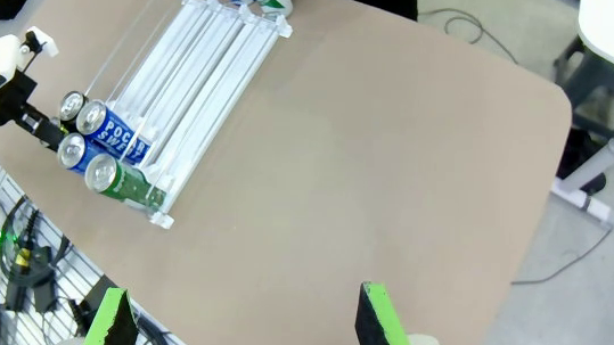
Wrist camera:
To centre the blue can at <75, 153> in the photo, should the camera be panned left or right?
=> left
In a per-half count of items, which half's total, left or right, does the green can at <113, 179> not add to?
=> right
